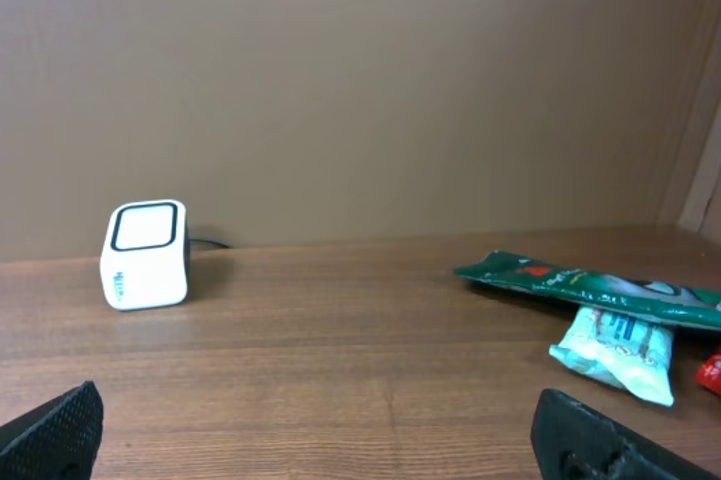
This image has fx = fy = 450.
Q: Which way to the packet at [614, 348] from the tool tip, left or right?
A: right
Q: Would the hand remain short of the packet at [614, 348] following a 14 cm forward move along its axis? Return a boolean.
A: true
